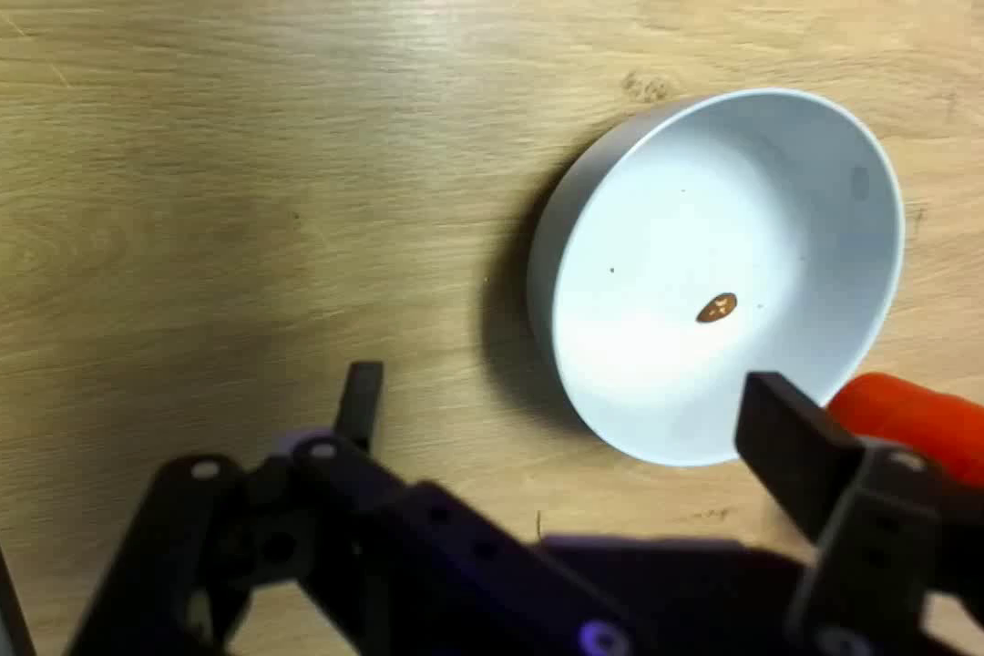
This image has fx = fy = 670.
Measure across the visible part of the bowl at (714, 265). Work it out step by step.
Physical span ≈ 17.3 cm
Opposite edges: (553, 367), (888, 162)
Span in the image = sqrt((888 - 553)^2 + (367 - 162)^2) = 393 px
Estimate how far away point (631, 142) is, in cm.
27.1
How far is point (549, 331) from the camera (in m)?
0.289
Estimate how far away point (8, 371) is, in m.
0.291
